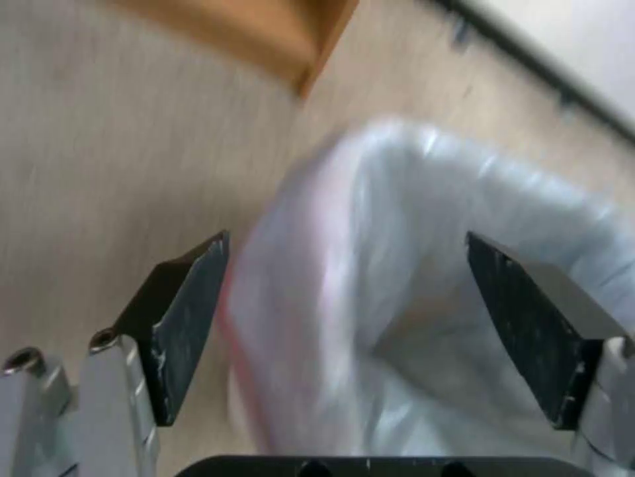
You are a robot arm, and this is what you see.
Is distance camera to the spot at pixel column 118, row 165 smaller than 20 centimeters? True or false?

false

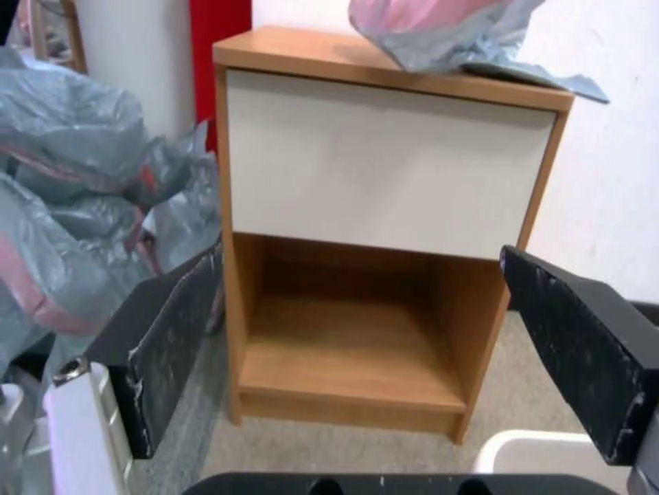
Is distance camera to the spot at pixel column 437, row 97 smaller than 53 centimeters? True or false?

true

